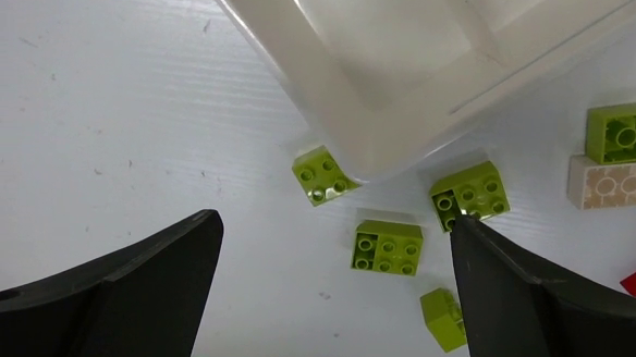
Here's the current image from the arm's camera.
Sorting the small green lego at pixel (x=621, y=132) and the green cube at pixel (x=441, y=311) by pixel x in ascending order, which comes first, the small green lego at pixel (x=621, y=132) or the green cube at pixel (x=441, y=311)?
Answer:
the green cube
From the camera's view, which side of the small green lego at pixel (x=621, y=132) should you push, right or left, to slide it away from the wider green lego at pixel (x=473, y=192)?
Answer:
left
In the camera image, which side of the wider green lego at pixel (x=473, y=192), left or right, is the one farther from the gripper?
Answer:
right
